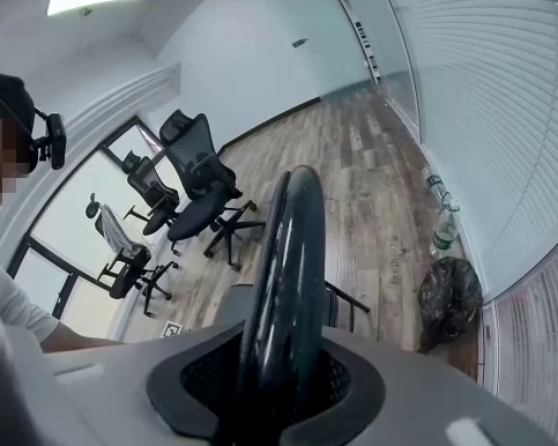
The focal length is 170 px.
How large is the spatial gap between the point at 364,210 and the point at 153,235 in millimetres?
2733

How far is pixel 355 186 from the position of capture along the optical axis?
1208 mm

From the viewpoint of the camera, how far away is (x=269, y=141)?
2.719m

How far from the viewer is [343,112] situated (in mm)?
2098

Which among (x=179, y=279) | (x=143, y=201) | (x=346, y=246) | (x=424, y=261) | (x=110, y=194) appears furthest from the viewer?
(x=143, y=201)

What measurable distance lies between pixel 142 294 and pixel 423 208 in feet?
8.590

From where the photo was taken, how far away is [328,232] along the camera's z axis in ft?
3.546

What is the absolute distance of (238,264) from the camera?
128.7 centimetres

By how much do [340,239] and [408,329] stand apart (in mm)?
593

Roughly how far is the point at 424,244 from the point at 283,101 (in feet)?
10.886

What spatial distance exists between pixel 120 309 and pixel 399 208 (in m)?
3.158

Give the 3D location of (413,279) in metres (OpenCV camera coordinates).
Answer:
(0.630, 0.246, 0.674)

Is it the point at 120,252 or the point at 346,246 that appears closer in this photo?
the point at 346,246

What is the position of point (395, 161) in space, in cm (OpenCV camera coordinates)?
(87.5, -47.8, 115.8)

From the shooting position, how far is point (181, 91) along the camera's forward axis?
292.2 centimetres

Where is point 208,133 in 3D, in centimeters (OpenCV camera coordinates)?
(-54.3, -71.7, 124.2)

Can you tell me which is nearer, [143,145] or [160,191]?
[160,191]

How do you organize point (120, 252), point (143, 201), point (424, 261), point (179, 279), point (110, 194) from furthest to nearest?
point (143, 201) → point (110, 194) → point (179, 279) → point (120, 252) → point (424, 261)

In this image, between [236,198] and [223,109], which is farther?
[223,109]

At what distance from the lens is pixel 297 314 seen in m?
0.064

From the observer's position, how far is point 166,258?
6.495 ft

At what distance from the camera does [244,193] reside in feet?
6.582

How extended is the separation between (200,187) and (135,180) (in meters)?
1.195
